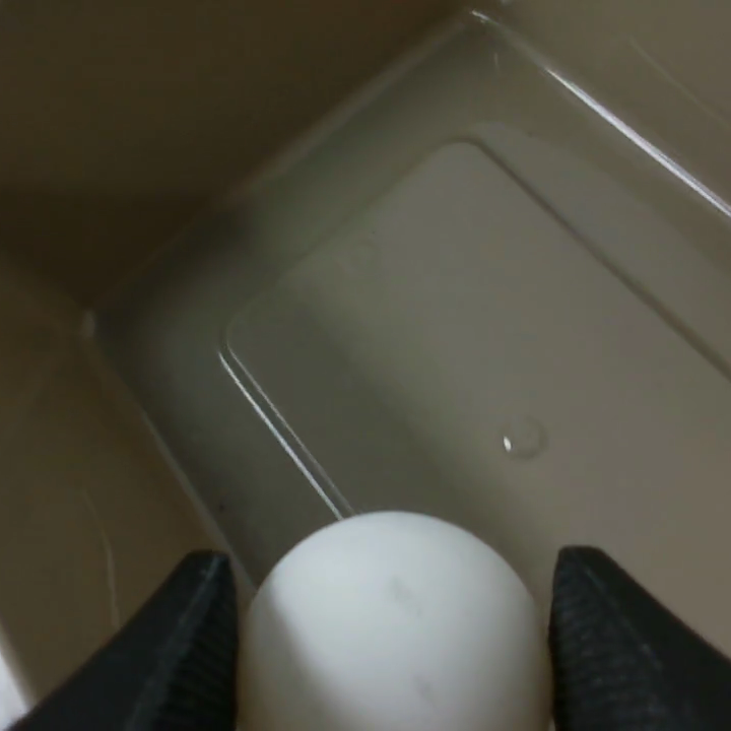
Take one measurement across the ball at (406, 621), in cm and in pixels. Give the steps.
True size ≈ 3.5 cm
Edges: (244, 621), (541, 621)
Size in pixels = 541 - 244 = 297 px
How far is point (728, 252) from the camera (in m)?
0.245
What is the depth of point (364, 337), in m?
0.261
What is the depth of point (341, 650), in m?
0.098
